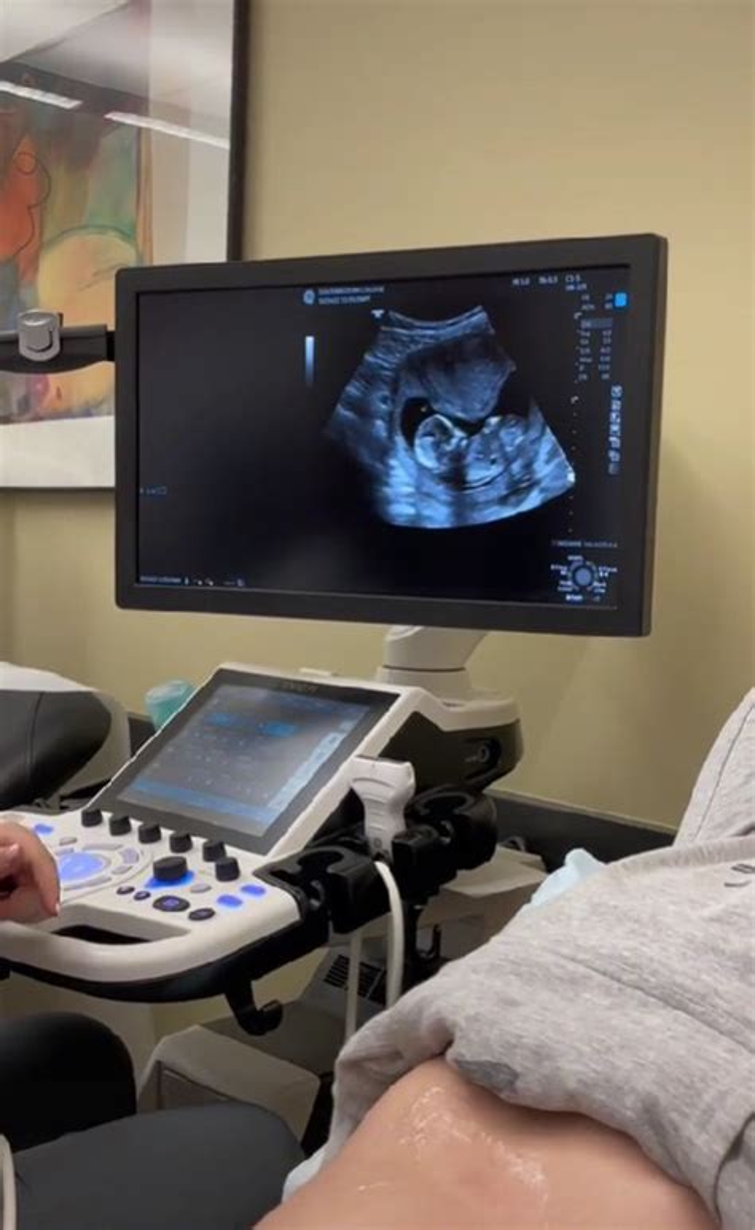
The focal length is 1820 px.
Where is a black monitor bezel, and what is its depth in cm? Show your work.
Pixel: (408, 268)
Edges: (117, 454), (657, 411)
Size in the image = √((657 - 117)² + (454 - 411)²) = 542 px
Real size ≈ 51.6 cm
Depth = focal length · real size / size in the image = 1820 · 51.6 / 542 = 173.3 cm
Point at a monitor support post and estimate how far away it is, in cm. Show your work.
Pixel: (430, 659)
Edges: (383, 653), (465, 665)
Size in the image = √((465 - 383)² + (665 - 653)²) = 83 px
Real size ≈ 8.5 cm
Depth = focal length · real size / size in the image = 1820 · 8.5 / 83 = 186.4 cm
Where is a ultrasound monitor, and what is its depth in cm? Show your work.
Pixel: (394, 436)
Edges: (117, 451), (657, 427)
Size in the image = √((657 - 117)² + (451 - 427)²) = 541 px
Real size ≈ 52.4 cm
Depth = focal length · real size / size in the image = 1820 · 52.4 / 541 = 176.3 cm
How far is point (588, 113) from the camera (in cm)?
192.6
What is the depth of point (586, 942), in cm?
121.2
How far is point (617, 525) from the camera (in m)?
1.671
